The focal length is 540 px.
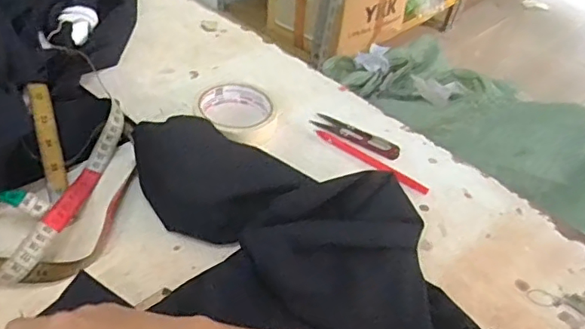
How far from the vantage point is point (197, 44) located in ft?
2.325

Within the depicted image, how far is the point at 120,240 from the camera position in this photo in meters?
0.462

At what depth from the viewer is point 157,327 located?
0.334 meters

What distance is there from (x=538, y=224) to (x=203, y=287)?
33.2 cm

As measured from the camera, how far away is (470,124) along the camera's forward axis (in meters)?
0.696

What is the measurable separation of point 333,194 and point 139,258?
17.2cm

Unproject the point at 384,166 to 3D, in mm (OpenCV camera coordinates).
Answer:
(95, 2, 559)

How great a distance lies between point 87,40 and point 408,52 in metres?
0.460

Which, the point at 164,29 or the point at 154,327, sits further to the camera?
the point at 164,29

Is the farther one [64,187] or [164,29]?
[164,29]

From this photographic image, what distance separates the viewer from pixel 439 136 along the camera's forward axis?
721mm

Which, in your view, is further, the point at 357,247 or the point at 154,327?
the point at 357,247

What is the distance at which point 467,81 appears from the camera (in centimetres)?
73.7

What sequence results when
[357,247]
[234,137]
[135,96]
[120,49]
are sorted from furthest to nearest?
[120,49] > [135,96] > [234,137] > [357,247]

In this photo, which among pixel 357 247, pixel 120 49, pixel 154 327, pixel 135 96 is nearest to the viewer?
pixel 154 327

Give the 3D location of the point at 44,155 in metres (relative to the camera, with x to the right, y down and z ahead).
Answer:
(-0.225, -0.009, 0.494)

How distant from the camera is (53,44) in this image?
0.625 m

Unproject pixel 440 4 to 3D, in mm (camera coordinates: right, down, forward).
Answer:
(555, -600, 2035)

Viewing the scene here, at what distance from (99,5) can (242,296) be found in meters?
0.469

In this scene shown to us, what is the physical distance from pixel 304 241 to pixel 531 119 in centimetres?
40.0

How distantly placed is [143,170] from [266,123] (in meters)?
0.147

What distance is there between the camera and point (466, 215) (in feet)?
1.741

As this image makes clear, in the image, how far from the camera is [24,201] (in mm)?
438
